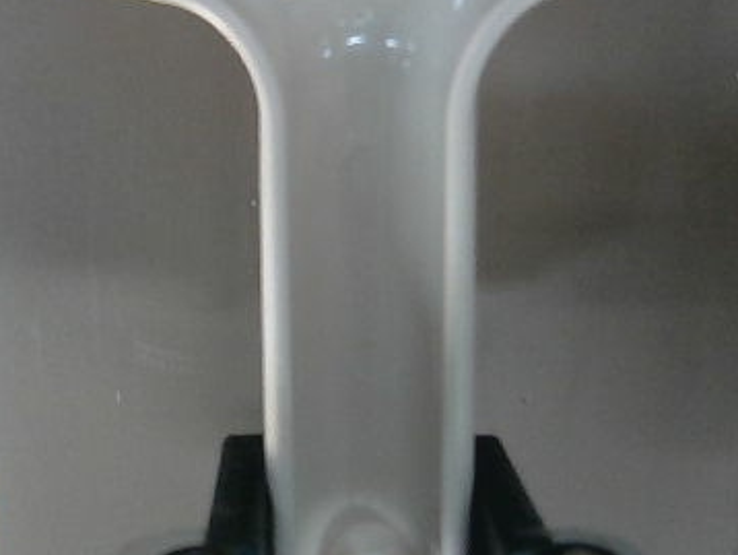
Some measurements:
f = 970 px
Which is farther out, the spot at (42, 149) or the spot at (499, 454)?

the spot at (42, 149)

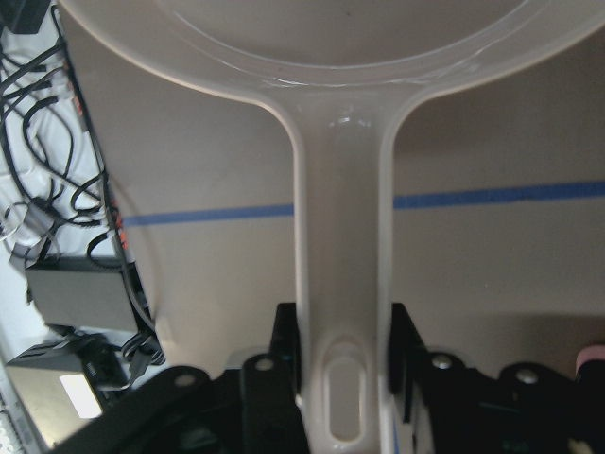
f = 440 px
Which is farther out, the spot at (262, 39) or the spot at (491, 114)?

the spot at (491, 114)

